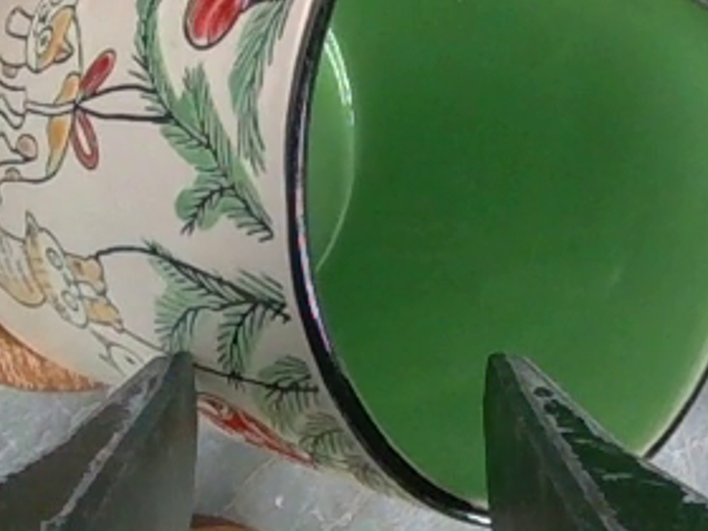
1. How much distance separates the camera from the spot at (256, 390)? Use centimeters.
13.6 cm.
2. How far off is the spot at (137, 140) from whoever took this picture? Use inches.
5.5 in.
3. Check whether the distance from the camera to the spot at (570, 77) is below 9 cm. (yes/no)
No.
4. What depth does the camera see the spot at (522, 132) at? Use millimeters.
191 mm.
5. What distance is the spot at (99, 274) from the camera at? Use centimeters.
15.0 cm.
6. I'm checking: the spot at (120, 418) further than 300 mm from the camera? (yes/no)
No.
